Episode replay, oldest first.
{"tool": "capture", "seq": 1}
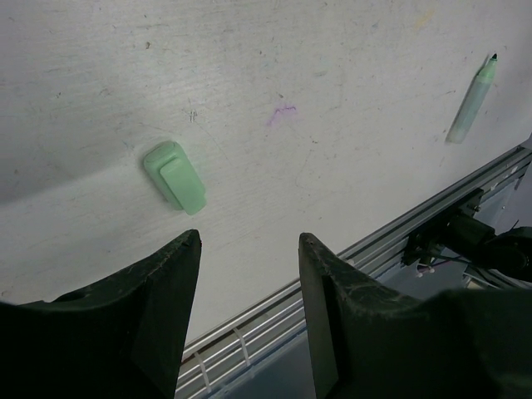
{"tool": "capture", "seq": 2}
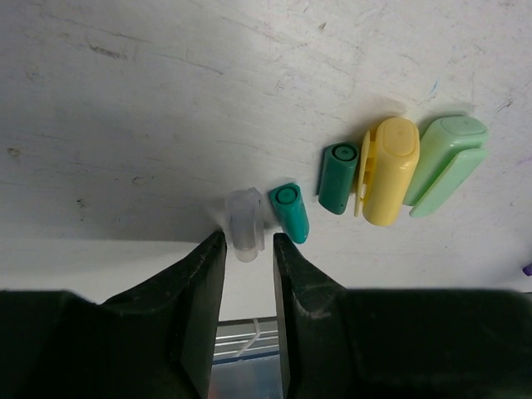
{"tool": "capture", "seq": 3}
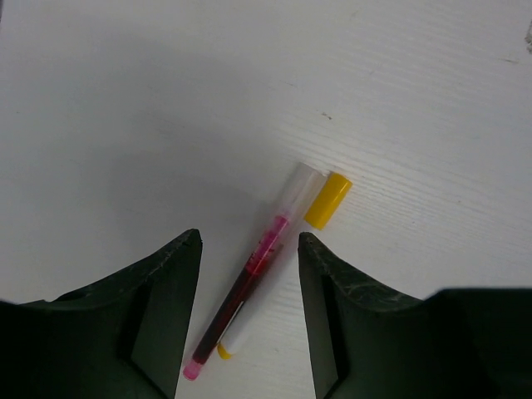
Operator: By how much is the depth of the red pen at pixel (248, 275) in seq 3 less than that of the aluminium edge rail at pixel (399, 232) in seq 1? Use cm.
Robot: 28.0 cm
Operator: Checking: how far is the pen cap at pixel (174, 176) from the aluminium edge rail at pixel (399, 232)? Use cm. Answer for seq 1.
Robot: about 37.2 cm
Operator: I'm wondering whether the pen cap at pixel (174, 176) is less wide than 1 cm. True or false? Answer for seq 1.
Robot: false
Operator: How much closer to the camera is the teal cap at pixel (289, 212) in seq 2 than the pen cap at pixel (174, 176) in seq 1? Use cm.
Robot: 5.5 cm
